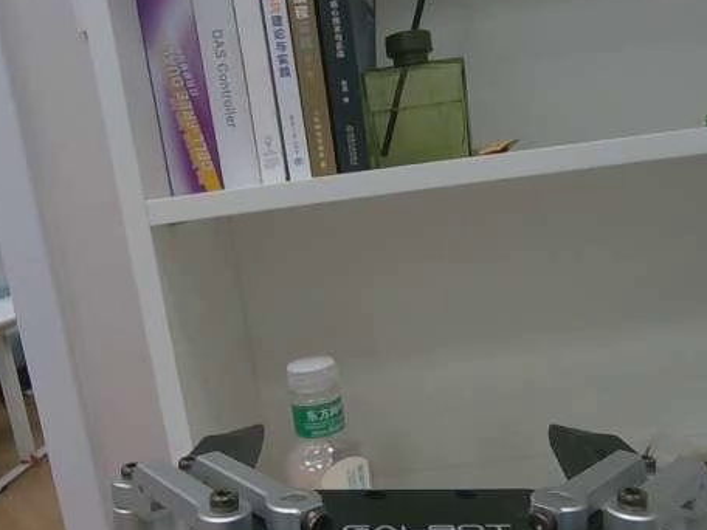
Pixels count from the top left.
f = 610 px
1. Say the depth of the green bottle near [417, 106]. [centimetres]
I'd say 53.5 centimetres.
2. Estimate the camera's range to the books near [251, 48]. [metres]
Approximately 0.475 metres.
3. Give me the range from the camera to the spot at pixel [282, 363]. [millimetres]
Depth: 696 millimetres.
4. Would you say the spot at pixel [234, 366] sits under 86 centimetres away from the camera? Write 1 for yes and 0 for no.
1
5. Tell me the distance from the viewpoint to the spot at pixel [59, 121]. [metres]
It's roughly 0.680 metres from the lens.
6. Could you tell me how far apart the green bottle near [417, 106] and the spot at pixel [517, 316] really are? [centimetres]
They're about 27.7 centimetres apart.
